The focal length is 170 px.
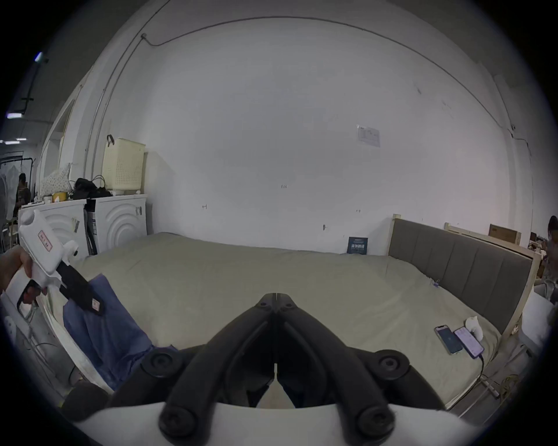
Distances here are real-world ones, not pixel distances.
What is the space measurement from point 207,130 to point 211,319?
1392 millimetres

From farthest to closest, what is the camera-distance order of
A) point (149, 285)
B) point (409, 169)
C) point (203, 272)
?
point (409, 169) > point (203, 272) > point (149, 285)

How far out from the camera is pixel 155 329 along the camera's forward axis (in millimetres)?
314

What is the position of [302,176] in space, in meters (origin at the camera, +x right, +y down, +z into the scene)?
(0.181, -0.353, 1.209)

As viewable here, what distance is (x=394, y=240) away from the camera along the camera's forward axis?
1.091 metres

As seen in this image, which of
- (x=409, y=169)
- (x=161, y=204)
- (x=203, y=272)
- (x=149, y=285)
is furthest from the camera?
(x=161, y=204)

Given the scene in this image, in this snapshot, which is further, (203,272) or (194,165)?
(194,165)

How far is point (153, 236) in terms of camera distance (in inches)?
43.03

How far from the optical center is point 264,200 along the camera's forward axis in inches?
49.16

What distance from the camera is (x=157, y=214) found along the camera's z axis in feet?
4.334

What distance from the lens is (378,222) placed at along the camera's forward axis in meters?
1.222

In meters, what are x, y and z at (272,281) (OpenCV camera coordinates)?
(-0.031, 0.261, 0.707)

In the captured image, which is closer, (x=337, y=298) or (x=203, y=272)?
(x=337, y=298)

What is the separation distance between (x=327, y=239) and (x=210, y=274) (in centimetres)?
90.6

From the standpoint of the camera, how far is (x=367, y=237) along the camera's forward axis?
1.245 metres

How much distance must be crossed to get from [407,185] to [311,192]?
901 millimetres

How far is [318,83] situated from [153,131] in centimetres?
167.6

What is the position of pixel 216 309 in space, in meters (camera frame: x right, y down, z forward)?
(-0.204, 0.284, 0.472)

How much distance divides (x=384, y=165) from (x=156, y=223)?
215.1cm

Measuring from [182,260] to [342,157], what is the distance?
51.53 inches

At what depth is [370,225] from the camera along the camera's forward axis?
1.229 metres

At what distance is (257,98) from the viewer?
44.29 inches
